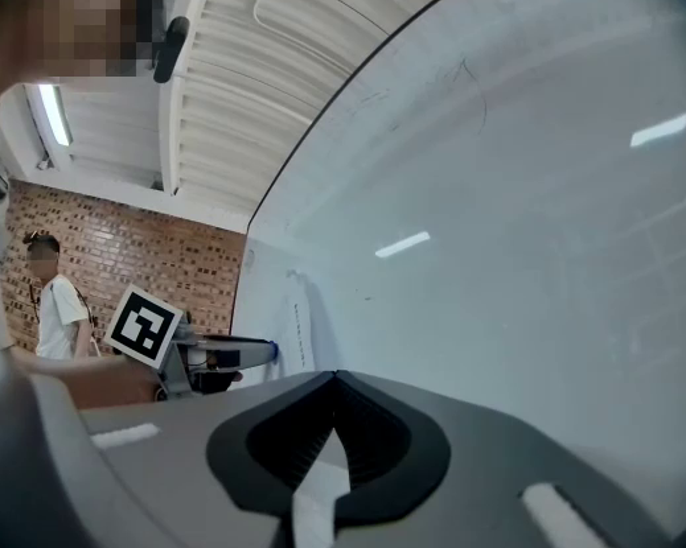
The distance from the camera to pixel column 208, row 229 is 1.64 meters.
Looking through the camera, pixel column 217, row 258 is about 1.62 meters away.
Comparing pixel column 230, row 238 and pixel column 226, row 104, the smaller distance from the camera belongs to pixel column 226, row 104.
